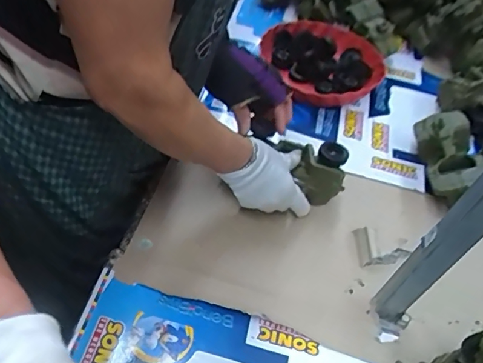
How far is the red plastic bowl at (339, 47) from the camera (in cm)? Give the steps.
Edges: (261, 57), (383, 57)
True size: about 24.6 cm
Apparent size = 383 - 261 = 122 px
Focal length: about 450 px
Depth = focal length * true size / apparent size = 450 * 24.6 / 122 = 90.7 cm
